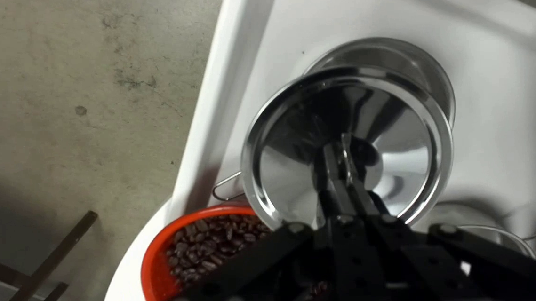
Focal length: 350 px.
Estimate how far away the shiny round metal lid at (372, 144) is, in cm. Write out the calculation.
True size: about 10.9 cm
Edge pixels: (243, 150), (451, 141)
Apparent size = sqrt((451 - 243)^2 + (150 - 141)^2) = 208 px
Distance from the camera = focal length * true size / apparent size = 350 * 10.9 / 208 = 18.3 cm
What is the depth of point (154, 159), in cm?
115.1
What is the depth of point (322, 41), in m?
0.217
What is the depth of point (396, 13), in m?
0.205
